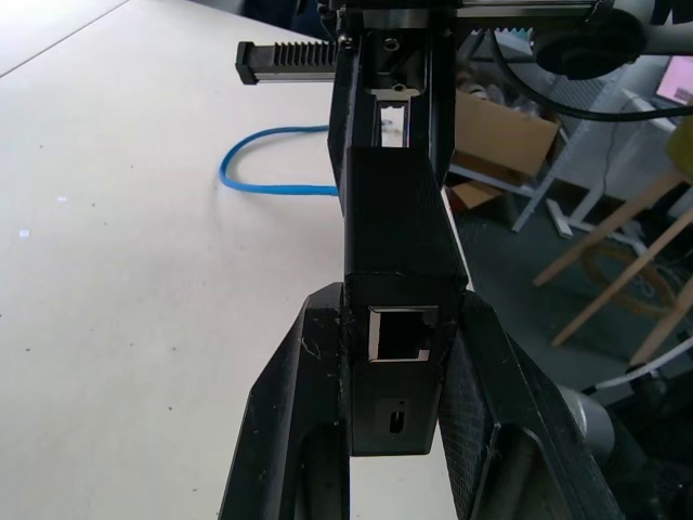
depth to the spot at <197, 257>: 25.9 cm
the spot at <287, 374> camera range: 6.9 cm
the spot at <664, 24> depth from viewpoint: 23.8 cm
estimated depth of the spot at <396, 242>: 7.7 cm
real distance the spot at <75, 460> to the spot at <24, 67>: 34.8 cm
the spot at <75, 460> z distance from camera: 16.6 cm
depth at the spot at <240, 299>: 24.5 cm
3D distance between the spot at <197, 257> and the spot at <664, 24>: 30.1 cm
